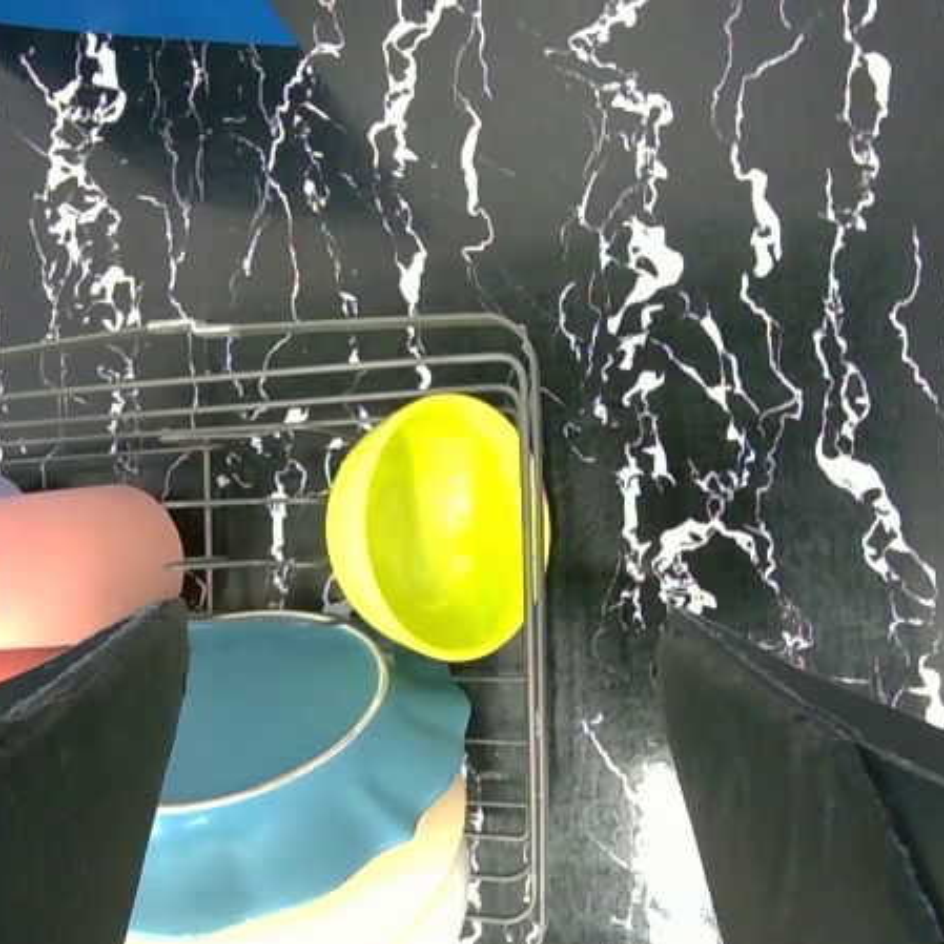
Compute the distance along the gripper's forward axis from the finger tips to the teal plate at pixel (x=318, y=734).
About 5.6 centimetres, forward only.
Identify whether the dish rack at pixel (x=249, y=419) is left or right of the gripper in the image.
Easy: left.
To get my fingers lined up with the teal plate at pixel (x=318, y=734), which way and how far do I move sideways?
It comes to 3.8 centimetres left.
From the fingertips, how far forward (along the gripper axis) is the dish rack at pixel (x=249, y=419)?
The dish rack at pixel (x=249, y=419) is 26.2 centimetres ahead.
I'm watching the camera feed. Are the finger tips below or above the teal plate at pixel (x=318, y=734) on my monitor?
The finger tips appear above the teal plate at pixel (x=318, y=734) in the shot.
